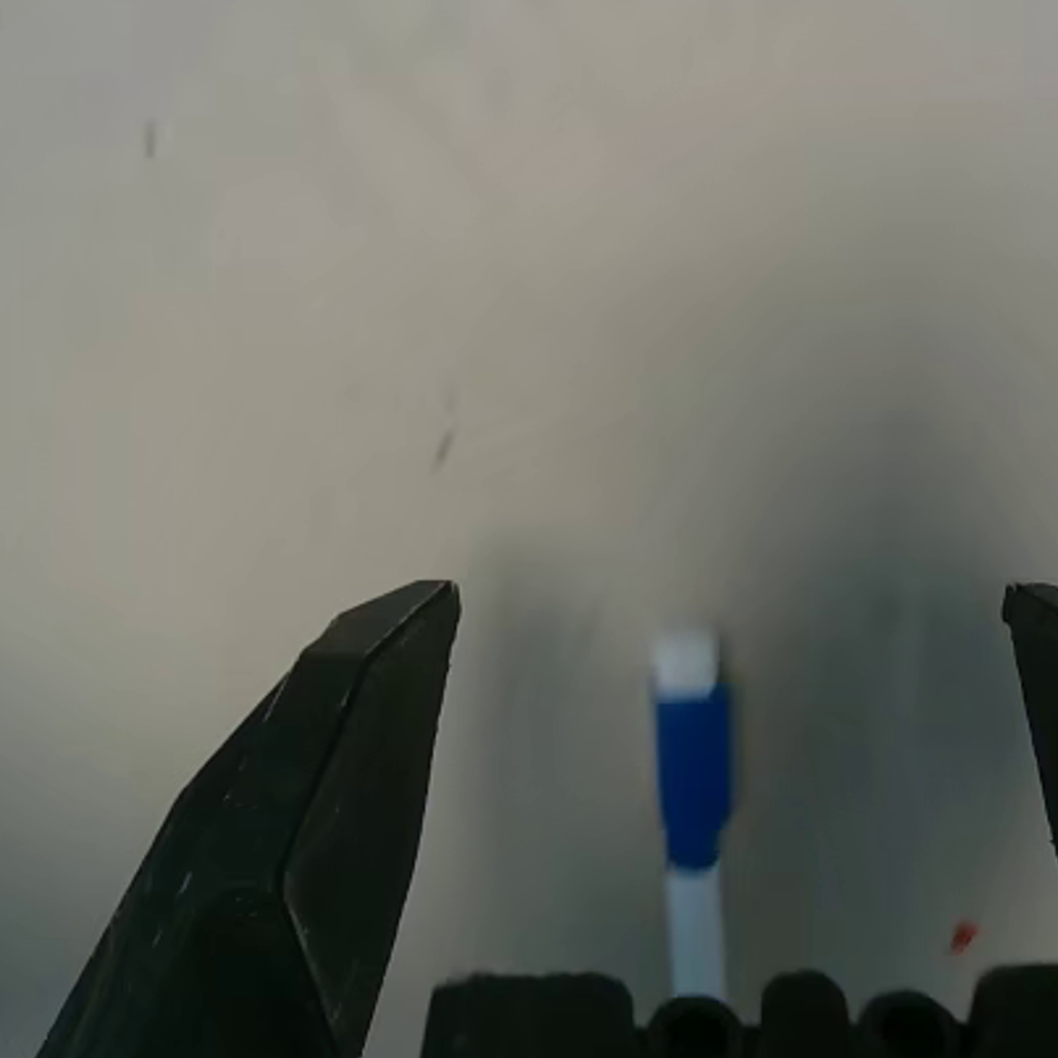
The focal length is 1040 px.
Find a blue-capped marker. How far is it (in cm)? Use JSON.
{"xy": [691, 694], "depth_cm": 16.6}
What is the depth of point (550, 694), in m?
0.166
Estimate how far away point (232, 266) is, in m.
0.145
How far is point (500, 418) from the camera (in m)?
0.153
